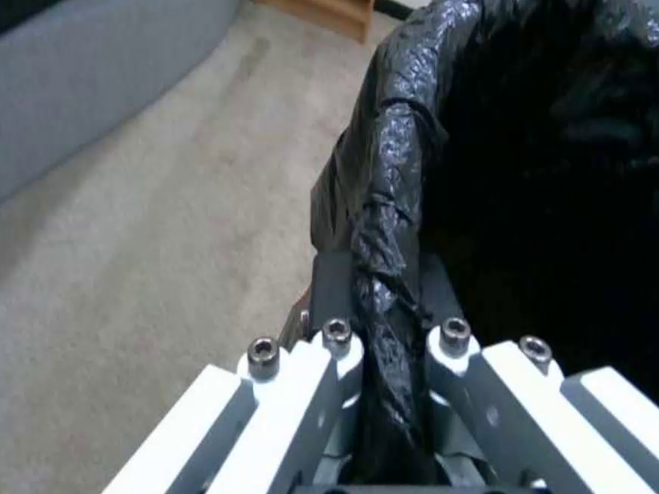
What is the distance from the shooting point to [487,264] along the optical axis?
8.64 inches

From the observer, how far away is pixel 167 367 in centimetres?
48.9

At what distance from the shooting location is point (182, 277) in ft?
1.874

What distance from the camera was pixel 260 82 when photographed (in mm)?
954

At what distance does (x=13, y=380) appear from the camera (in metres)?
0.437

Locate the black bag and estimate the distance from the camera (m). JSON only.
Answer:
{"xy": [388, 224], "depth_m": 0.100}

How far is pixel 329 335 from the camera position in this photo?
91 mm

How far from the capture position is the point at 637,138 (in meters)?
0.165

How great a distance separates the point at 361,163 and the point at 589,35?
0.352 ft

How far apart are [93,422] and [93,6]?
0.491 m

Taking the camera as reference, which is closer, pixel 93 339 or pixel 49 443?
pixel 49 443

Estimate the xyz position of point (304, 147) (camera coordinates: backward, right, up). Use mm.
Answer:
(-841, -54, 171)

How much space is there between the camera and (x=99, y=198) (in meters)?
0.618

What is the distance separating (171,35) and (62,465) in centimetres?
64.7

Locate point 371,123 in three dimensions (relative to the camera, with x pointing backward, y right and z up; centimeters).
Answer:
(-11.7, 1.4, 2.9)

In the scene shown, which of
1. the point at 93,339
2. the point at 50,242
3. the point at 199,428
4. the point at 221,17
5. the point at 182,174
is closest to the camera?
the point at 199,428

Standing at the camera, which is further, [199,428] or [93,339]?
[93,339]

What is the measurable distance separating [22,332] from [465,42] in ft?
1.862
